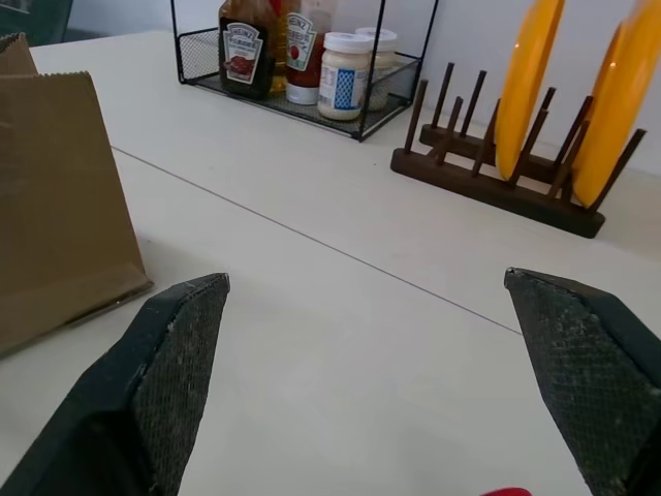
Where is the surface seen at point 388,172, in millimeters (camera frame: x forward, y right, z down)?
(442, 68, -81)

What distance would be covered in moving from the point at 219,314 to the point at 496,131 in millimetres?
353

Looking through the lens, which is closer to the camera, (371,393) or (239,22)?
(371,393)

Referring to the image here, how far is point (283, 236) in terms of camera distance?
0.328m

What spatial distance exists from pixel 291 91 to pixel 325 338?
419 millimetres

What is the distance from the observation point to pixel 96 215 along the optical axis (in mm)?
222

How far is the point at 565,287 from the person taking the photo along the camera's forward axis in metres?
0.081

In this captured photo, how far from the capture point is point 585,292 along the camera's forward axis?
7.7 cm

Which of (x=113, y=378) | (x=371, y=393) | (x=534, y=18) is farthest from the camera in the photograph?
(x=534, y=18)

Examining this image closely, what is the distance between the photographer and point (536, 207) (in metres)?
0.391

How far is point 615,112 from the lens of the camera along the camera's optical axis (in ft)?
1.056

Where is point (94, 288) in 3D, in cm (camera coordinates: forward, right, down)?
(23.9, -13.7, 2.5)

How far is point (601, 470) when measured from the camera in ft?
0.222

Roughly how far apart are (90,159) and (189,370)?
171 mm

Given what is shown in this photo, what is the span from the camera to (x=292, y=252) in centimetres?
31.2

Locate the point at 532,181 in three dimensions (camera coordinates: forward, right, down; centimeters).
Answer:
(46.3, 23.6, -7.5)

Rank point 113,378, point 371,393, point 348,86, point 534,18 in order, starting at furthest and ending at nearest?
point 348,86, point 534,18, point 371,393, point 113,378

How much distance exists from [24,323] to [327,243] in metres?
0.203

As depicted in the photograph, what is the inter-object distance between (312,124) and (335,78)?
63 mm

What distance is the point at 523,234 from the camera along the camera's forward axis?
375mm

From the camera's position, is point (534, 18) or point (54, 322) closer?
point (54, 322)

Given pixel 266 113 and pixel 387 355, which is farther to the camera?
pixel 266 113

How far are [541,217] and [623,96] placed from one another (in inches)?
4.75
